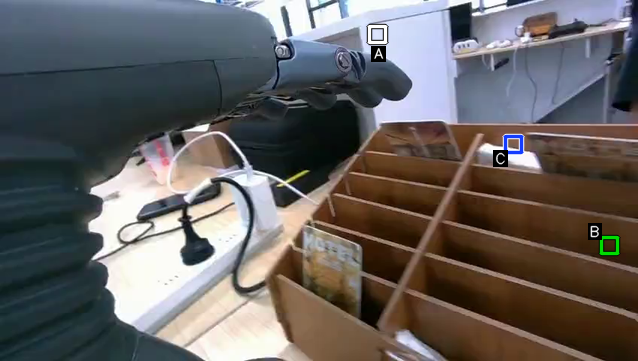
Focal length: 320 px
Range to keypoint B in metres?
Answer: 0.150 m
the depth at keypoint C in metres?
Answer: 0.207 m
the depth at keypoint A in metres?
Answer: 0.379 m
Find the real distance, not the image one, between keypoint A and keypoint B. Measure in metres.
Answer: 0.315 m
